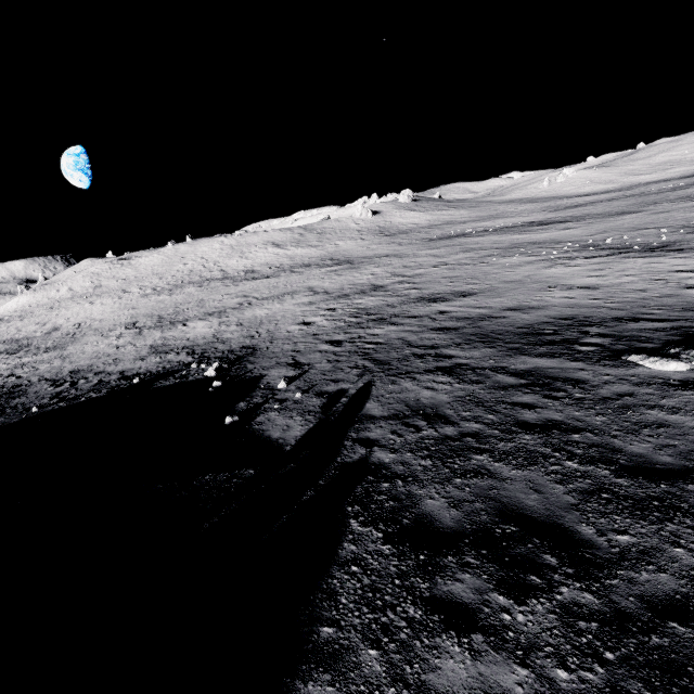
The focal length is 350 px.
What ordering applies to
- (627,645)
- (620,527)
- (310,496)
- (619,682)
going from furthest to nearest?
(310,496)
(620,527)
(627,645)
(619,682)

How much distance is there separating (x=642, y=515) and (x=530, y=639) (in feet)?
9.13

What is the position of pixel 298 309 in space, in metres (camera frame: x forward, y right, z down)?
(26.06, -3.62, -2.81)

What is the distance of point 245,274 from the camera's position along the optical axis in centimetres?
4638

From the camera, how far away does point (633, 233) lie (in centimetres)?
2892

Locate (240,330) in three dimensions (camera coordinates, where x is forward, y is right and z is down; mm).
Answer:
(23516, -7238, -1139)

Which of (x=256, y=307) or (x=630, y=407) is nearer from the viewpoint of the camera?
(x=630, y=407)

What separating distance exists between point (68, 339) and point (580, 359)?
4119cm

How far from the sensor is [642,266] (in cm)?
1995

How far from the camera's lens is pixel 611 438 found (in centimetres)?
693

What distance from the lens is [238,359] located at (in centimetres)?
1675

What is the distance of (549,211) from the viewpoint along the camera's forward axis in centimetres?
5531

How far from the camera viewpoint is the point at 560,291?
60.6ft

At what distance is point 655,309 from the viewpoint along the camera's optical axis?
45.6 ft

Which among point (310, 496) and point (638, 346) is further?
point (638, 346)

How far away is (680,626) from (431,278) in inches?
993

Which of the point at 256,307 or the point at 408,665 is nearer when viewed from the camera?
the point at 408,665

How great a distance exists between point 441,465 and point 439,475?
31 cm

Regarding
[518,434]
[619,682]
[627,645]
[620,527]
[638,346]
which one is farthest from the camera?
[638,346]

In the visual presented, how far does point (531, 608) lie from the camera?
13.2 ft

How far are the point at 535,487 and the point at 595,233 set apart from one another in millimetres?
35139

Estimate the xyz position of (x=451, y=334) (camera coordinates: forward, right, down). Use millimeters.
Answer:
(14875, 4486, -535)

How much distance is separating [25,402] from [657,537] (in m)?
22.6
